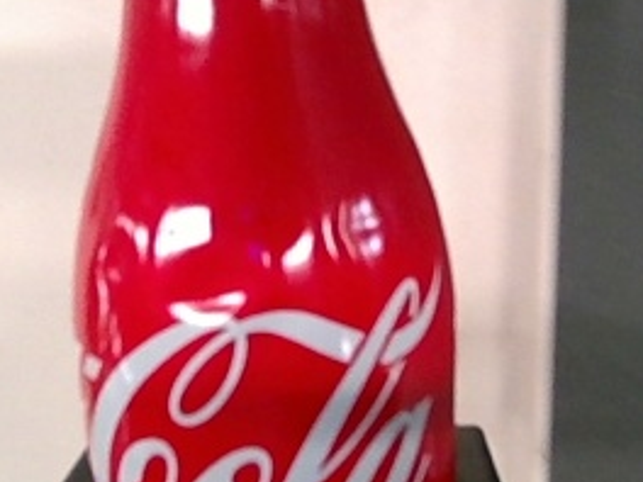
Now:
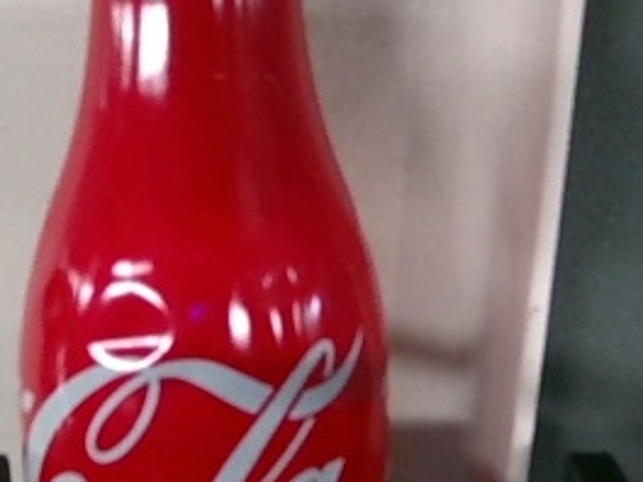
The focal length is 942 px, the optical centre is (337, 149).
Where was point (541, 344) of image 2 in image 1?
[555, 212]
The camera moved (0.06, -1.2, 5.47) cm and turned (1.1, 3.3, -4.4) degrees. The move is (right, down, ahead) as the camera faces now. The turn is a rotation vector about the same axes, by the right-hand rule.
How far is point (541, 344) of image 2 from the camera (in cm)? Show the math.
Same point in image 1: (555, 212)
Lens distortion: small
Corrected for the turn = (555, 212) rotated by (-1.1, -3.3, 4.4) degrees = (493, 244)
Shift in y = 244 - 344 = -100 px
Pixels from centre = 244 - 149 = 95 px
Depth = (focal length × move down - pixels from centre × move ahead) / shift = (942 × (-1.2) - 95 × 5.47) / (-100) = (-1130.4 - 519.65) / (-100) = -1650.05 / (-100) = 16.5 cm
